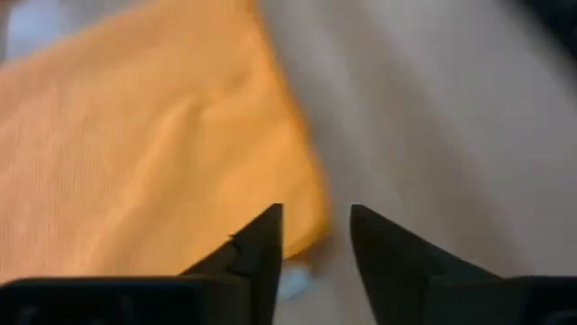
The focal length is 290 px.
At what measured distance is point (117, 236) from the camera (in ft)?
0.513

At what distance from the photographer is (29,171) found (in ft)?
0.592

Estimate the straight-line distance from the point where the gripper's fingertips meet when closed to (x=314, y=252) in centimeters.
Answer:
3.5

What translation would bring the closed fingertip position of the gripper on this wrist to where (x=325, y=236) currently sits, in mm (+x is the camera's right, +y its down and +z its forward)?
(6, 15, 29)

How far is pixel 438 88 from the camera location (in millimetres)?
155

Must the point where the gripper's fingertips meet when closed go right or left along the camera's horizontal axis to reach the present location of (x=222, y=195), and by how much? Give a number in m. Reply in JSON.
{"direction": "left", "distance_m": 0.046}

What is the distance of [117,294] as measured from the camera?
3.5cm

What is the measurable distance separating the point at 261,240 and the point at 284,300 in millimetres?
72

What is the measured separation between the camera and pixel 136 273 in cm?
14.7

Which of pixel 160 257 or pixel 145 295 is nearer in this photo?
pixel 145 295

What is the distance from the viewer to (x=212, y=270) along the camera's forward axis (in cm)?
5.9

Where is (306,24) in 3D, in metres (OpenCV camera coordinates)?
(0.010, -0.089, 0.184)

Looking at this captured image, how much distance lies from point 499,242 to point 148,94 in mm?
208

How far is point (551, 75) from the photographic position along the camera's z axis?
147 millimetres

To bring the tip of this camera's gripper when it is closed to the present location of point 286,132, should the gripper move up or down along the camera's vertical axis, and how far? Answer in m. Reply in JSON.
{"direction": "up", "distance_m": 0.037}

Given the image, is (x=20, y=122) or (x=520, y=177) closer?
(x=520, y=177)

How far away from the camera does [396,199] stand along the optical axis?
0.139 m

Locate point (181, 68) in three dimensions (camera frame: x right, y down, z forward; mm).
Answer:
(-71, -63, 188)

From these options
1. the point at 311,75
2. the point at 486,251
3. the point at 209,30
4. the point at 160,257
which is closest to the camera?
the point at 486,251

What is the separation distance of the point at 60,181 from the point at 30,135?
0.047 m

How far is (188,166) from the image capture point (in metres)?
0.163

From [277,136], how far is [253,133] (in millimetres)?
14

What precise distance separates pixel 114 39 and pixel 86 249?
14.6 centimetres

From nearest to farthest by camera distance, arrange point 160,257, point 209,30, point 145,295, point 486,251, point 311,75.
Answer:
point 145,295
point 486,251
point 160,257
point 311,75
point 209,30

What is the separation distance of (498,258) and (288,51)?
15.3 cm

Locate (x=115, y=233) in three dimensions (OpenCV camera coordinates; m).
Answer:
(-0.095, 0.037, 0.157)

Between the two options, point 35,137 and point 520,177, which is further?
point 35,137
